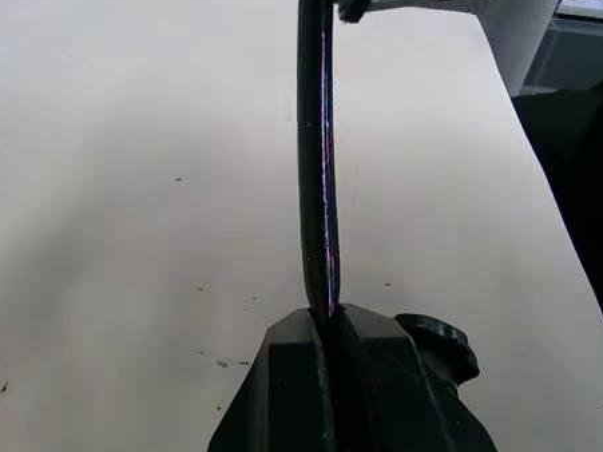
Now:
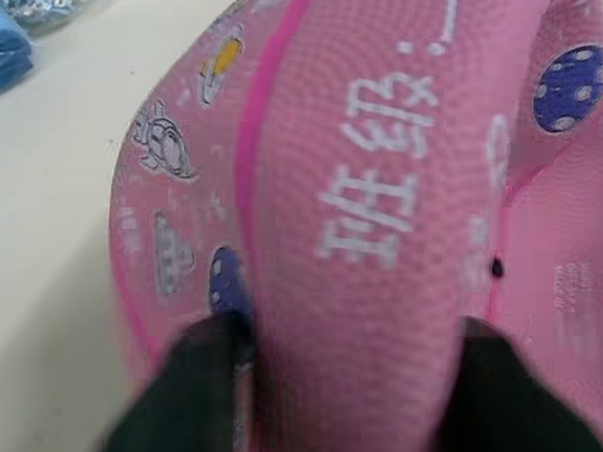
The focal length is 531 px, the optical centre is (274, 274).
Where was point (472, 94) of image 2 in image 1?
moved
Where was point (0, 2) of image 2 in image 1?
out of view
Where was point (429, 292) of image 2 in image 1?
moved
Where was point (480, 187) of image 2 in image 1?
moved
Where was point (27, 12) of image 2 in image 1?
out of view
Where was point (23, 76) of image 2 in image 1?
out of view
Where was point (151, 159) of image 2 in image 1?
out of view
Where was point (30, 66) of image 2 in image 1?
out of view
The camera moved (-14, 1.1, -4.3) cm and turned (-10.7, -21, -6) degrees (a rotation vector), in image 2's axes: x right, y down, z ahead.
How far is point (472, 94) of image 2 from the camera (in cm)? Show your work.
Same point in image 1: it moved, so can't triangulate
Depth by eye ≈ 6.7 cm
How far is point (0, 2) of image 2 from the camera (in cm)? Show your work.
Same point in image 1: out of view, so can't triangulate
Depth by eye ≈ 44.9 cm
